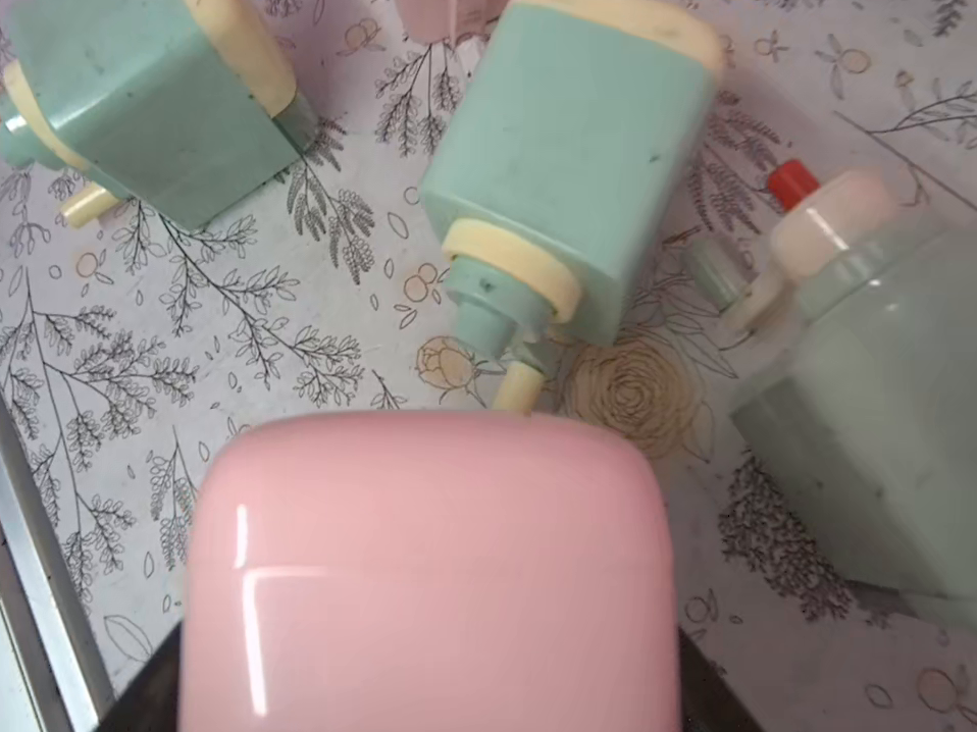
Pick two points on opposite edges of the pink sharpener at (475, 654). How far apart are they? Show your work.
True size ~ 5.2 cm
Endpoints: (181, 654), (678, 654)
Apparent size = 678 - 181 = 497 px
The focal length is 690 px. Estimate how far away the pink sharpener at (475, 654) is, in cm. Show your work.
Distance = focal length * true size / apparent size = 690 * 5.2 / 497 = 7.2 cm
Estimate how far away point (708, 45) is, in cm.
15.3
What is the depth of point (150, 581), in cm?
22.3
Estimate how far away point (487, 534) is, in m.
0.070
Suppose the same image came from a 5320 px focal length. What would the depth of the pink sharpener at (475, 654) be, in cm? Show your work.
Distance = focal length * true size / apparent size = 5320 * 5.2 / 497 = 55.7 cm
